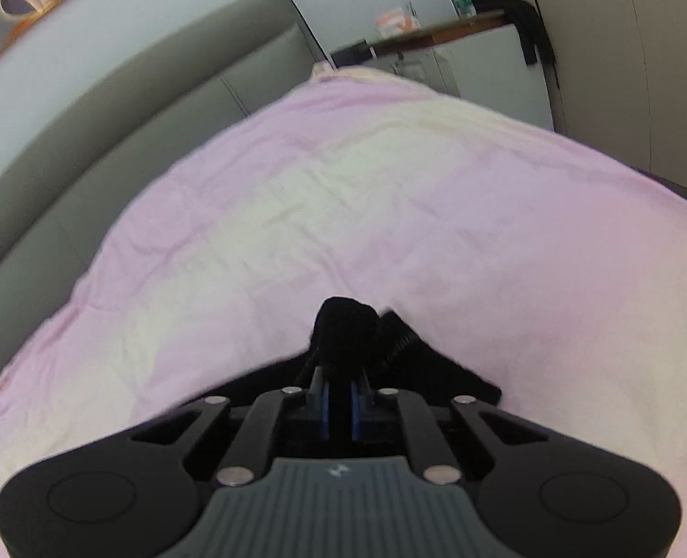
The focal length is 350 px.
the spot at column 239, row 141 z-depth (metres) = 0.62
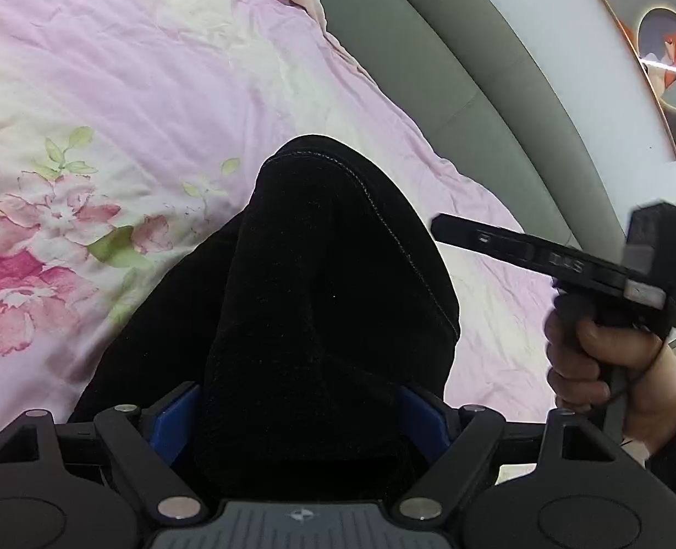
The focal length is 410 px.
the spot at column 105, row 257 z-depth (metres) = 0.22
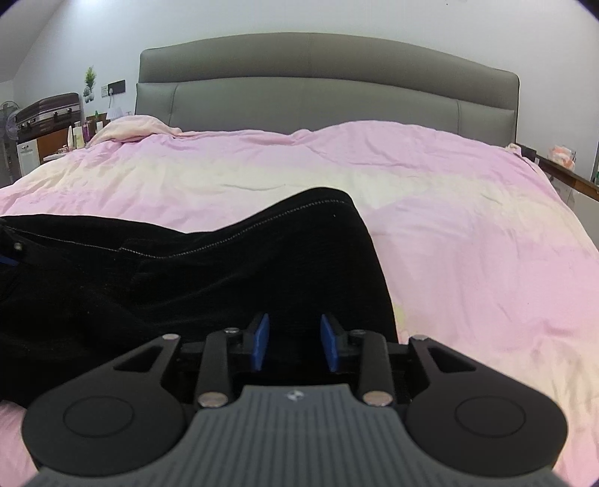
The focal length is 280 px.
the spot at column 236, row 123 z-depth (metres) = 1.08
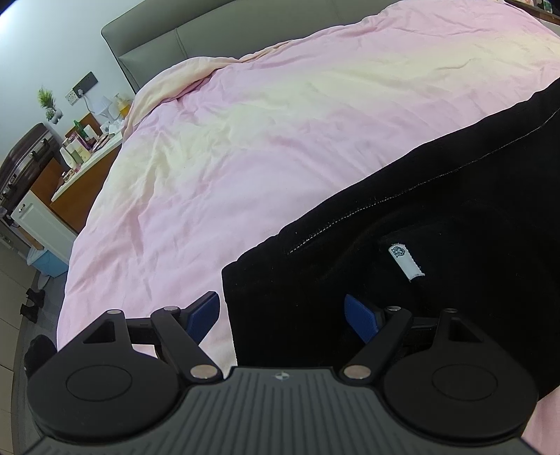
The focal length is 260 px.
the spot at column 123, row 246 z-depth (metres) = 0.33
